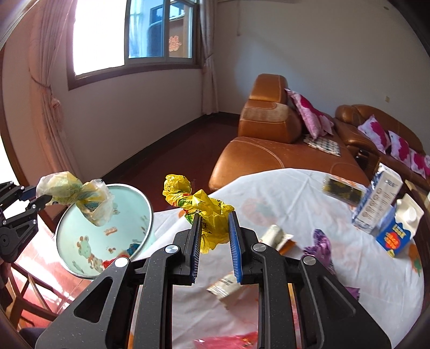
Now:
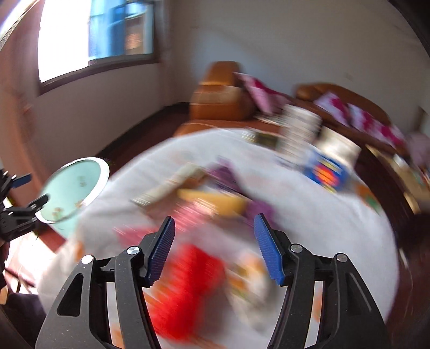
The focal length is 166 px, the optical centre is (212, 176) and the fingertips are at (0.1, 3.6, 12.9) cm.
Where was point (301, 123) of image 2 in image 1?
[388, 187]
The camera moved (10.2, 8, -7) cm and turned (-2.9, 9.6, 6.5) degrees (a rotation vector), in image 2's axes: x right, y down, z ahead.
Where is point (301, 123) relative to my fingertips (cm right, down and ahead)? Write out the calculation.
Match in image 1: (388, 187)
Lens distortion: too large to triangulate
Depth ~ 27.7 cm
Right of the camera ~ 17.1 cm
Down from the camera ~ -10.3 cm
From the fingertips = (right, down, depth) - fingertips = (17.1, -10.3, 27.7) - (0.1, 3.6, 12.9) = (17.0, -13.9, 14.8) cm
If I closed now, would that point be between the fingertips? no
